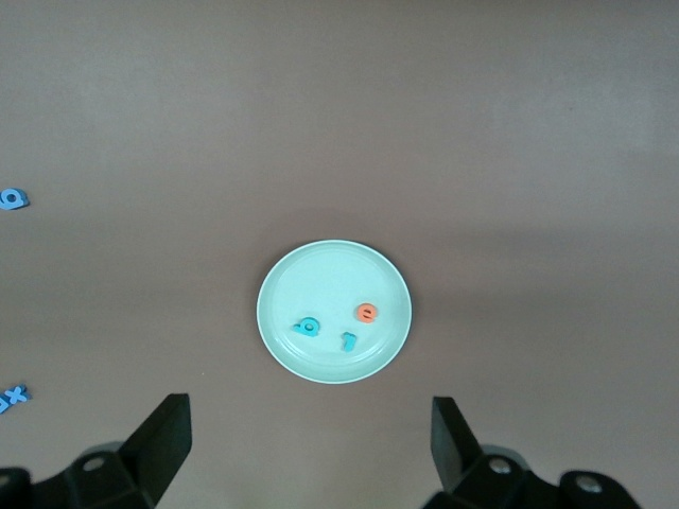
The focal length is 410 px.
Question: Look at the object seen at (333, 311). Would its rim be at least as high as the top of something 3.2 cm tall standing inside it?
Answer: No.

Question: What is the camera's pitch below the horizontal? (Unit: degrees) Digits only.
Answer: 76

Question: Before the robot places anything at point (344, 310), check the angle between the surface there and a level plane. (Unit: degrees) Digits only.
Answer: 1

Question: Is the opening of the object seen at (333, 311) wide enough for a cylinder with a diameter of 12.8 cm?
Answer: Yes.

